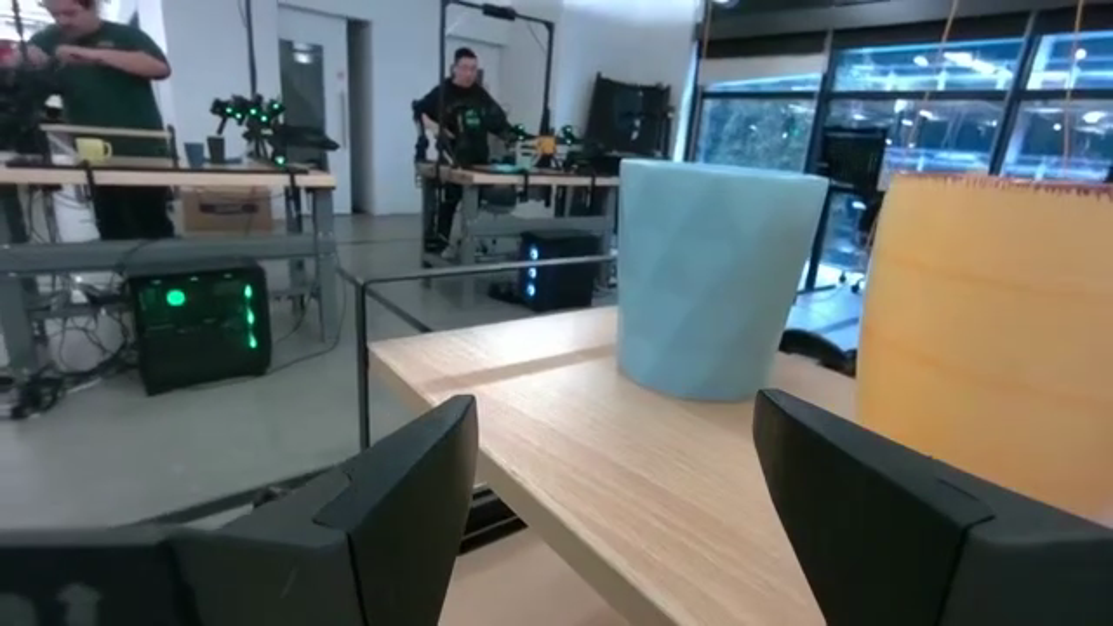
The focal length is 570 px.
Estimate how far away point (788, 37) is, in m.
4.582
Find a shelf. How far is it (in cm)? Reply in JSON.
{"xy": [592, 437], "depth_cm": 21.2}
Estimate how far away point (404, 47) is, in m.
4.614
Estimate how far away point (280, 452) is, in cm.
197.0
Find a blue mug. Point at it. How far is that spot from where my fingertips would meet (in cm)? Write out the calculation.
Where the fingertips would meet: pixel (614, 416), depth ≈ 11.0 cm
Blue mug: pixel (717, 280), depth ≈ 22.7 cm
Ahead = object depth - fingertip depth = 22.7 - 11.0 = 11.7 cm
Right of the fingertips ≈ 5.3 cm
Down from the fingertips ≈ -3.4 cm
Total distance = sqrt(ahead^2 + right^2 + down^2) = sqrt(11.7^2 + 5.3^2 + (-3.4)^2) = 13.3 cm
